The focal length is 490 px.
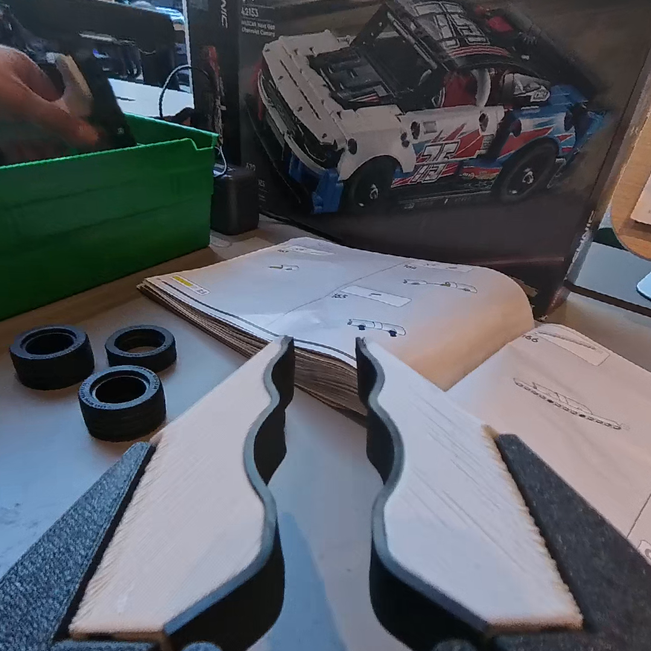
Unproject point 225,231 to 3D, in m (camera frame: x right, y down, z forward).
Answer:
(-0.107, -0.094, 0.543)

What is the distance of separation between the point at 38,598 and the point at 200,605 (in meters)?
0.022

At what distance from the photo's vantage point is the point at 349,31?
1.507 feet

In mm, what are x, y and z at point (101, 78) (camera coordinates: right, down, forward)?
(-184, -198, 437)

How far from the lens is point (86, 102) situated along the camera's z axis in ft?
1.428

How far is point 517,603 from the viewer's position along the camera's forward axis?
61 millimetres

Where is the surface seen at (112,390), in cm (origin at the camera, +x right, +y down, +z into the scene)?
(-12.3, 4.0, 28.0)

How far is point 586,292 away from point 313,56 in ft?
1.123

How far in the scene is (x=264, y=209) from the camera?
0.603m

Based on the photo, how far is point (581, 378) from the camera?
320 millimetres

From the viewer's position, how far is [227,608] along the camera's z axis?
0.061m

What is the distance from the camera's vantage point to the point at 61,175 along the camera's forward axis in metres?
0.356

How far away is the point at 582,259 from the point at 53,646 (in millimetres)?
461

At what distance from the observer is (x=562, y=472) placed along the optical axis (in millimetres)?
235

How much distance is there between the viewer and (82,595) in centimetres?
6.2

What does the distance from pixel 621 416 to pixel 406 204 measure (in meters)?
0.268
